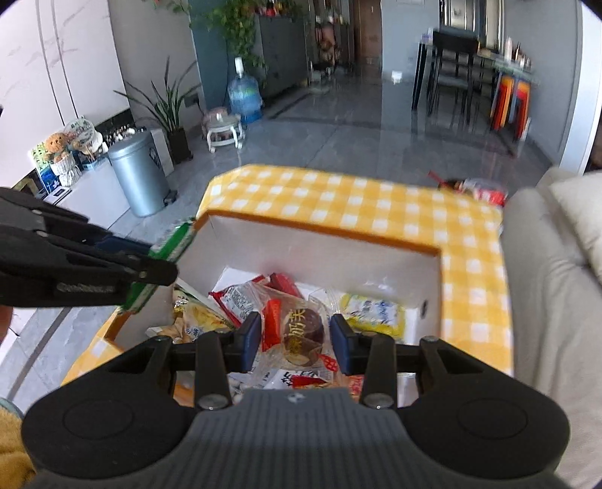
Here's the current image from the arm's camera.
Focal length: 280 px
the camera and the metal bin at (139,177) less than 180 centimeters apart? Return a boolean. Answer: True
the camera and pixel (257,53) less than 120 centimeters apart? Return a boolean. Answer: False
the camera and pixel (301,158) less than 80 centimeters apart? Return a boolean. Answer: False
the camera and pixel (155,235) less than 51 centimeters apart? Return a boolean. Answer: False
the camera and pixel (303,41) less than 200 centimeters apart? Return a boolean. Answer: False
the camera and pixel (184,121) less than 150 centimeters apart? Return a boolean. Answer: False
